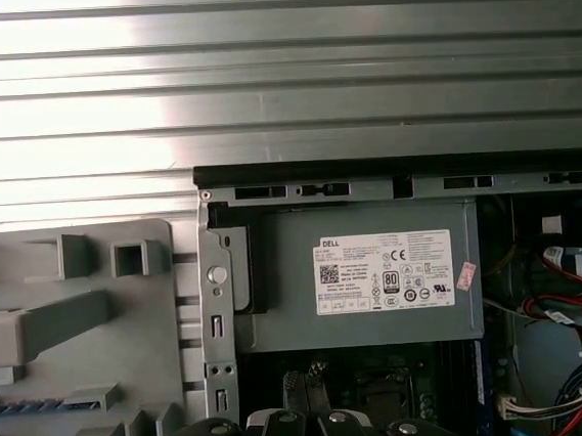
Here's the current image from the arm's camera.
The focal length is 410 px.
Question: Report the point-to-point distance between the slats near 259,74 and the point at 190,79. Use cm. Reply in plain English.
Answer: I'd say 6.5cm.

Question: what is distance of the slats near 259,74 to the camera
Use cm. Reply in plain English.
Answer: Somewhere near 38.9cm.

Question: Between the point at 368,189 and the point at 122,157, which is further from where the shot was taken? Reply in plain English.
Answer: The point at 122,157 is the more distant one.

Question: Depth estimate for the point at 281,69, please. Use cm. Reply in plain English.
Answer: It's 39.0cm away.

